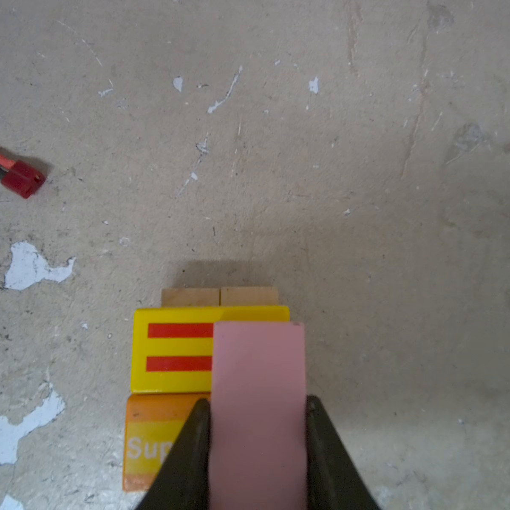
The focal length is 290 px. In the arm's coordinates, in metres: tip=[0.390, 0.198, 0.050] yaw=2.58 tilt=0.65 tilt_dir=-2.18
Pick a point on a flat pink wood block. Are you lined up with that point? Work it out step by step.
Flat pink wood block: pixel (258, 361)
Going straight down, the gripper lands at: (249, 417)
Offset right in the image ~ 0.002 m
Offset up in the image ~ 0.017 m
Image right, in the arm's axes = (cos(yaw), sin(yaw)) = (cos(2.58), sin(2.58)) = (-0.846, 0.533)
Image up, in the arm's axes = (-sin(yaw), cos(yaw)) = (-0.533, -0.846)
Move = offset right * image right + offset up * image up = 0.002 * (-0.846, 0.533) + 0.017 * (-0.533, -0.846) = (-0.011, -0.013) m
Target = tip + move = (0.390, 0.198) + (-0.011, -0.013) = (0.379, 0.185) m
Length of the move = sqrt((-0.011)**2 + (-0.013)**2) = 0.017 m
Lined up (within 0.02 m)? 0.017 < 0.02, so yes
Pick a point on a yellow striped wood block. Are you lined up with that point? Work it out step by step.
Yellow striped wood block: pixel (171, 349)
Going straight down, the gripper lands at: (249, 417)
Offset right in the image ~ -0.028 m
Offset up in the image ~ 0.019 m
Image right, in the arm's axes = (cos(yaw), sin(yaw)) = (cos(2.58), sin(2.58)) = (-0.846, 0.533)
Image up, in the arm's axes = (-sin(yaw), cos(yaw)) = (-0.533, -0.846)
Move = offset right * image right + offset up * image up = -0.028 * (-0.846, 0.533) + 0.019 * (-0.533, -0.846) = (0.014, -0.031) m
Target = tip + move = (0.390, 0.198) + (0.014, -0.031) = (0.404, 0.167) m
Length of the move = sqrt(0.014**2 + (-0.031)**2) = 0.034 m
Lined up (within 0.02 m)? 0.034 >= 0.02, so no
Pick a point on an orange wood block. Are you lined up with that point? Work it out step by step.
Orange wood block: pixel (154, 424)
Going straight down, the gripper lands at: (249, 417)
Offset right in the image ~ -0.033 m
Offset up in the image ~ -0.004 m
Image right, in the arm's axes = (cos(yaw), sin(yaw)) = (cos(2.58), sin(2.58)) = (-0.846, 0.533)
Image up, in the arm's axes = (-sin(yaw), cos(yaw)) = (-0.533, -0.846)
Move = offset right * image right + offset up * image up = -0.033 * (-0.846, 0.533) + (-0.004) * (-0.533, -0.846) = (0.030, -0.014) m
Target = tip + move = (0.390, 0.198) + (0.030, -0.014) = (0.420, 0.184) m
Length of the move = sqrt(0.030**2 + (-0.014)**2) = 0.033 m
Lined up (within 0.02 m)? 0.033 >= 0.02, so no
